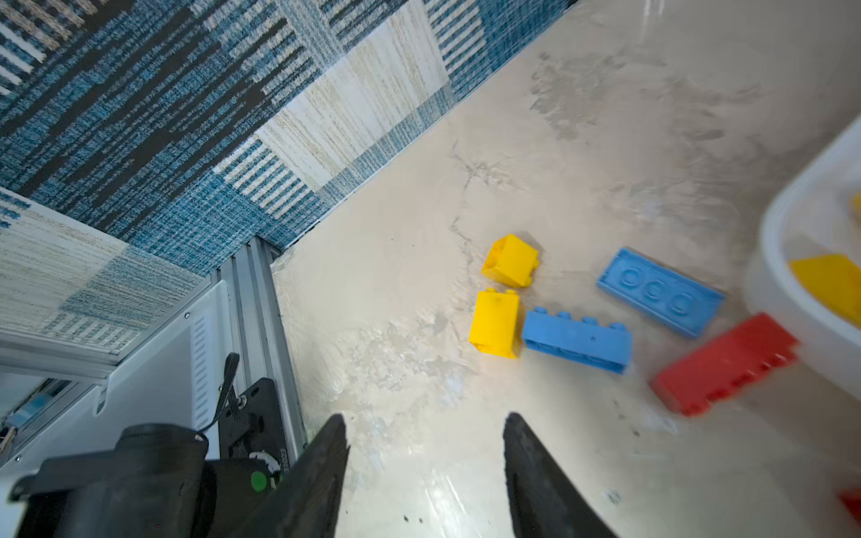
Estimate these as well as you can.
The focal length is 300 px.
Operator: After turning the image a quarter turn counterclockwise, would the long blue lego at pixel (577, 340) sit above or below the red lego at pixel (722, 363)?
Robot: Below.
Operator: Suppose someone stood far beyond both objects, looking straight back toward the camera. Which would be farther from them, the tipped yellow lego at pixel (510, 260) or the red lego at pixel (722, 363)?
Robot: The red lego.
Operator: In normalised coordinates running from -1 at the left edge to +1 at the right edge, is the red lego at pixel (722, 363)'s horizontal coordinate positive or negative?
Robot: Positive.
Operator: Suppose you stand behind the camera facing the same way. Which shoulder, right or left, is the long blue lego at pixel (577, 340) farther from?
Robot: Left.
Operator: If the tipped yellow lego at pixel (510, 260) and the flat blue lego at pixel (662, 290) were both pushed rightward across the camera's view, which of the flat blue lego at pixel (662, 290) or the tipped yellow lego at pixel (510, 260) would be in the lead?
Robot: The flat blue lego.
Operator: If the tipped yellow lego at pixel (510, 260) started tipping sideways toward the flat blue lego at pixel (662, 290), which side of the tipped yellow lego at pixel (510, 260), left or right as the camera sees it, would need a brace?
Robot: Right.
